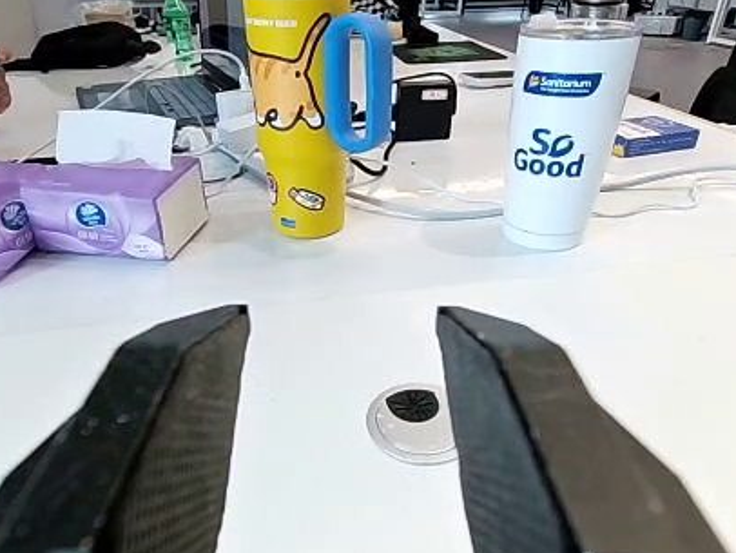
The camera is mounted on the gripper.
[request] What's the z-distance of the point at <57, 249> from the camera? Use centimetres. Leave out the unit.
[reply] 45.5
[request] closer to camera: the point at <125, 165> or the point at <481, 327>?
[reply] point at <481, 327>
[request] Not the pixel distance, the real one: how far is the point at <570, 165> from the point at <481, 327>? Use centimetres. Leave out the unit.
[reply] 38.6
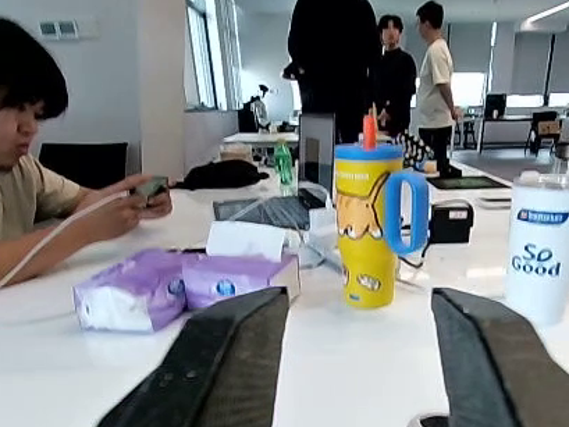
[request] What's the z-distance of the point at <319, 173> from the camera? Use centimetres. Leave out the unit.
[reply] 103.3
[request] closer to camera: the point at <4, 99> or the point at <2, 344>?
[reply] point at <2, 344>
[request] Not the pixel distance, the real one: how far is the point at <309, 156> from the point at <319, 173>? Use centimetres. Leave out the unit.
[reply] 7.6
